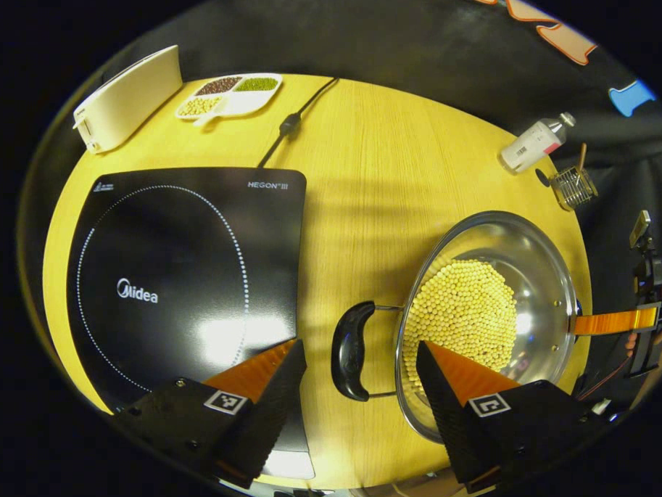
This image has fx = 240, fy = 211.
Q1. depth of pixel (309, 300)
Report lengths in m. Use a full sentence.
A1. The depth of pixel (309, 300) is 0.199 meters.

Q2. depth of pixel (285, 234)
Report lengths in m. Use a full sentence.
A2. The depth of pixel (285, 234) is 0.164 meters.

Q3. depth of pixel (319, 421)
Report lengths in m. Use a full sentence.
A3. The depth of pixel (319, 421) is 0.162 meters.

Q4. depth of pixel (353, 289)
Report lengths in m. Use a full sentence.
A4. The depth of pixel (353, 289) is 0.209 meters.

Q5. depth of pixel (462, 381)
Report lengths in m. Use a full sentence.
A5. The depth of pixel (462, 381) is 0.080 meters.

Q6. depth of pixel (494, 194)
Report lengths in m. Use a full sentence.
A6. The depth of pixel (494, 194) is 0.281 meters.

